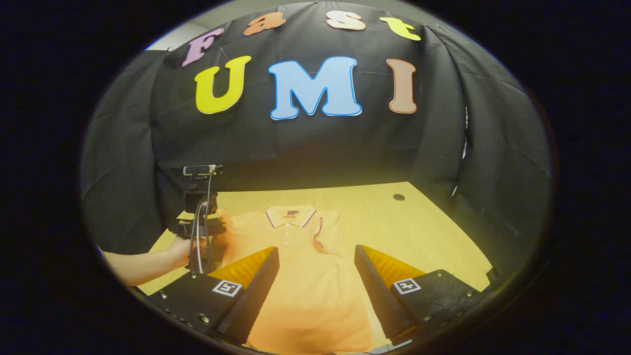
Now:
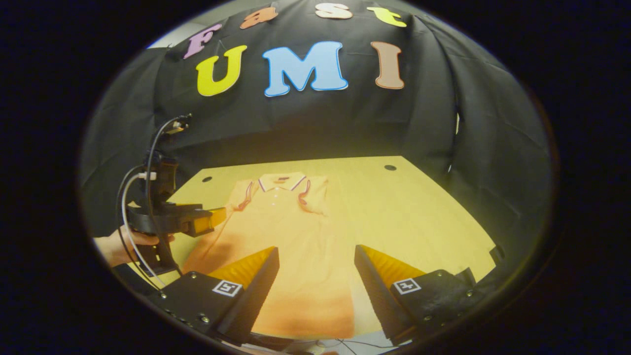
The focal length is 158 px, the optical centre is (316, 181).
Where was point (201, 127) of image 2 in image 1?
[200, 148]
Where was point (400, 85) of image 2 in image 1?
[413, 108]
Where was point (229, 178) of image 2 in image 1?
[232, 208]
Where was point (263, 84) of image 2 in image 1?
[269, 104]
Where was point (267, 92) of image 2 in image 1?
[273, 115]
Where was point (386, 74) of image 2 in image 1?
[400, 97]
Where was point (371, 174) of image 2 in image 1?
[380, 204]
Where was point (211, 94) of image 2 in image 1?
[211, 112]
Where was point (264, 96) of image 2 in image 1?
[270, 119]
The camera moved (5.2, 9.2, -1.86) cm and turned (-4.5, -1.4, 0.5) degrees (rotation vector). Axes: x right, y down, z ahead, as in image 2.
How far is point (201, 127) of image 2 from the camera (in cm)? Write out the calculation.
In image 1: (200, 148)
Lens distortion: too large to triangulate
Depth by eye ≈ 59.2 cm
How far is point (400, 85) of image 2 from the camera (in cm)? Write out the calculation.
In image 1: (413, 108)
Lens distortion: too large to triangulate
Depth by eye ≈ 50.6 cm
